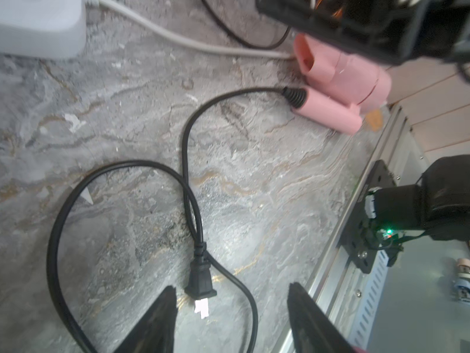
1. I need to know whether the plug located at (x=199, y=289) is less than 3.3 cm from the hand's fingertips. Answer yes or no.
No
2. I need to know whether the white power strip located at (x=39, y=28) is less than 30 cm from the hand's fingertips. Answer yes or no.
Yes
